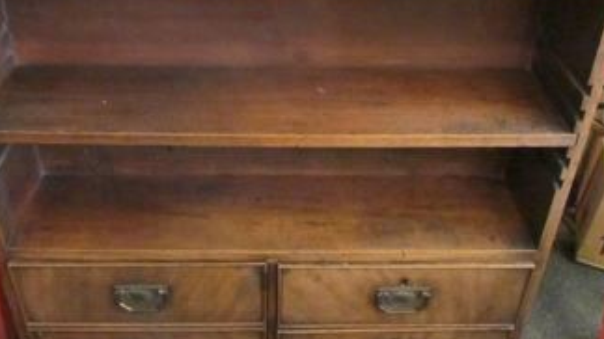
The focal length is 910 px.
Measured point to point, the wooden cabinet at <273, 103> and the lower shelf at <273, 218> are twenty-one centimetres apart.
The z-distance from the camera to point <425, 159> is one hundred fifty centimetres.
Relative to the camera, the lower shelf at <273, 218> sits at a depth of one hundred forty-one centimetres.
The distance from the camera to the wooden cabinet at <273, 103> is one hundred thirty centimetres.
